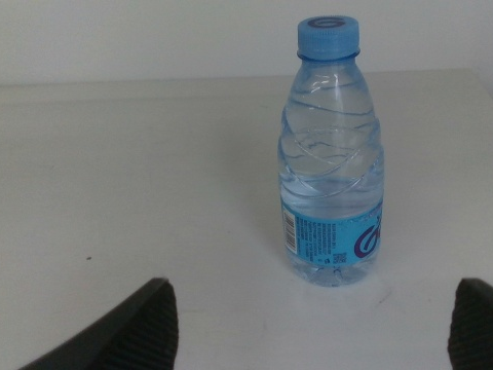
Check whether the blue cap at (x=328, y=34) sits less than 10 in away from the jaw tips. yes
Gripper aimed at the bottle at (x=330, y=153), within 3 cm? yes
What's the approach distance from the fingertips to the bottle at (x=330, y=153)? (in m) Approximately 0.141 m.
